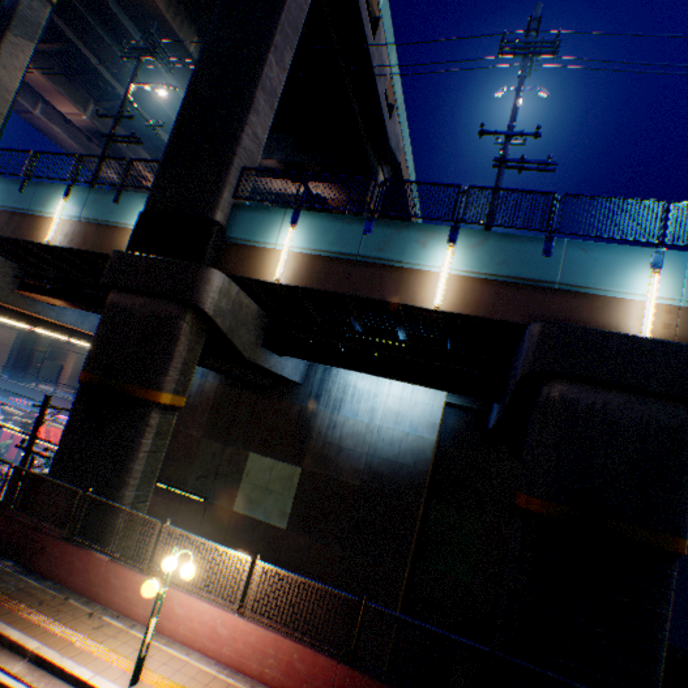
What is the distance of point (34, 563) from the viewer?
1041cm

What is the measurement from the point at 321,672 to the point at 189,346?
963cm

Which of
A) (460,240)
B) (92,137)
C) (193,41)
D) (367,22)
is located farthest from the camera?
(92,137)

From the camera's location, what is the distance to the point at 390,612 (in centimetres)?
803

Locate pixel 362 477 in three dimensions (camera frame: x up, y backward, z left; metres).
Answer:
(-6.43, -19.76, -0.88)

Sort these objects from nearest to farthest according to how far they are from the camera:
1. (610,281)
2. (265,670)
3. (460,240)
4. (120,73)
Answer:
(265,670) → (610,281) → (460,240) → (120,73)

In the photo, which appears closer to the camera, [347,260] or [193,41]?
[347,260]

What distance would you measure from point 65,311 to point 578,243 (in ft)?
82.7

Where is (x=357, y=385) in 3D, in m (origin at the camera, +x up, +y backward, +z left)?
(-2.15, -20.97, -0.66)

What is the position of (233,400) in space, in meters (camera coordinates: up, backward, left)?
(-3.09, -22.54, 6.01)

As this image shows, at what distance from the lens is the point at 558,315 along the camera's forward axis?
10.9 meters

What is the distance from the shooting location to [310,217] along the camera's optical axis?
44.7 ft

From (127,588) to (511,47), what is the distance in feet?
62.3

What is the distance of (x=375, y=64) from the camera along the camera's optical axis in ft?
74.7

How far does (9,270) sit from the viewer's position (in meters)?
20.6

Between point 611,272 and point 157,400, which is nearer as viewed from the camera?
point 611,272

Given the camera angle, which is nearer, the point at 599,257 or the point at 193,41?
the point at 599,257

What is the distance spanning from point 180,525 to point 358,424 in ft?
35.4

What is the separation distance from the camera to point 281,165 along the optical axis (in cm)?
3281

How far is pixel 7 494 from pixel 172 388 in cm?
495

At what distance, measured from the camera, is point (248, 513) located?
20722 mm

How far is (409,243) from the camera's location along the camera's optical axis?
492 inches

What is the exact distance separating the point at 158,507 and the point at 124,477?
37.5 feet
